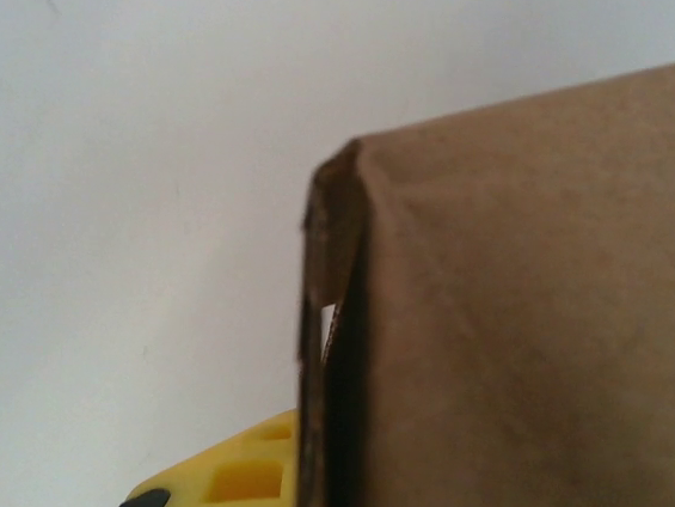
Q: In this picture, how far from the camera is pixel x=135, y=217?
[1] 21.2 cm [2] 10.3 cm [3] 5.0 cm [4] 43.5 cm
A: [1]
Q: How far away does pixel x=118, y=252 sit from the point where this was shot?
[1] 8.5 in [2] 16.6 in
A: [1]
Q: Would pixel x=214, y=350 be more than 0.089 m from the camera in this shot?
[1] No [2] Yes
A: [2]
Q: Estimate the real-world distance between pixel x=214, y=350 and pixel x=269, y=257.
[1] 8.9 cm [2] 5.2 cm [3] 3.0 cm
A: [2]
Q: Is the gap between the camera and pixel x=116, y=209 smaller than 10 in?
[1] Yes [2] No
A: [1]
